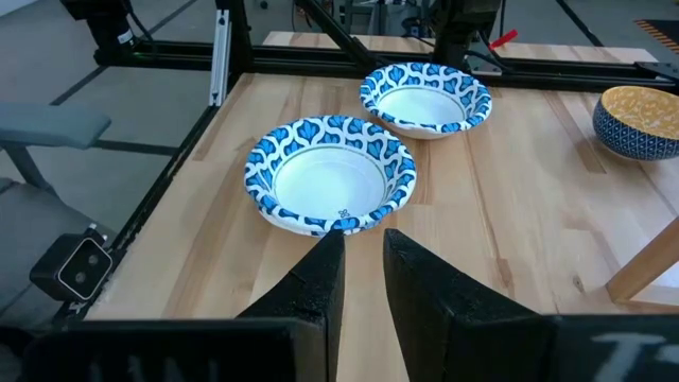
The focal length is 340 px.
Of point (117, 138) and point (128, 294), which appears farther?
point (117, 138)

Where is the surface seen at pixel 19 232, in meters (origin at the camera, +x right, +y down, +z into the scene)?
(-0.547, 0.072, 0.592)

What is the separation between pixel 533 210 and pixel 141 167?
5.789 feet

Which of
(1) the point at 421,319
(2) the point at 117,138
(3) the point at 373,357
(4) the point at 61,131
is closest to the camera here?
(1) the point at 421,319

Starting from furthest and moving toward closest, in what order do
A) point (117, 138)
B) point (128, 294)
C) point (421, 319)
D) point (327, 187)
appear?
point (117, 138) → point (327, 187) → point (128, 294) → point (421, 319)

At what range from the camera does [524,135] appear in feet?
1.62

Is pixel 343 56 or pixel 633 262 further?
pixel 343 56

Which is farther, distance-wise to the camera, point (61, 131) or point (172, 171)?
point (61, 131)

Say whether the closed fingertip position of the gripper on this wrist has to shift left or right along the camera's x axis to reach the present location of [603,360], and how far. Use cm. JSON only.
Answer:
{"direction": "right", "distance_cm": 1.7}

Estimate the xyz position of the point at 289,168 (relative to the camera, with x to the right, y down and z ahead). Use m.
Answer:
(-0.058, -0.029, 0.430)

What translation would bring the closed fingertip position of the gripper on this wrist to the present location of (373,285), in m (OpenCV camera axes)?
(0.026, 0.072, 0.221)

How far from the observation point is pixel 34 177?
0.77 metres

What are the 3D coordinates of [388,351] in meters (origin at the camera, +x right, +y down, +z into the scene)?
(0.044, 0.134, 0.288)

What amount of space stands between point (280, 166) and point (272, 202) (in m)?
0.09

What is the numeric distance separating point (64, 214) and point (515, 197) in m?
0.77

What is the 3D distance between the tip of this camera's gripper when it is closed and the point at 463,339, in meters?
0.05

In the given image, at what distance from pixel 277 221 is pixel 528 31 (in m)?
3.56

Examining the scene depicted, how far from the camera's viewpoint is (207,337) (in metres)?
0.03

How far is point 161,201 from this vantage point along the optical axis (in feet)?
1.34

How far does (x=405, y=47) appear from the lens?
27.01 inches

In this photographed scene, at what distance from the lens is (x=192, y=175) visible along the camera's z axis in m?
0.44

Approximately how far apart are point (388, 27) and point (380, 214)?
9.228ft

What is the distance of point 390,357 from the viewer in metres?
0.28

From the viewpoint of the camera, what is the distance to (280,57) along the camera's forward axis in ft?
2.11

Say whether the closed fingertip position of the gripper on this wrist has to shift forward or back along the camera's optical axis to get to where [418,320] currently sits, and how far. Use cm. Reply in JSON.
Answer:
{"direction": "back", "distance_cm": 3.3}

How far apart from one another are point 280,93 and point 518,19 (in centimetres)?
353.7

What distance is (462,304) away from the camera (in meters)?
0.06
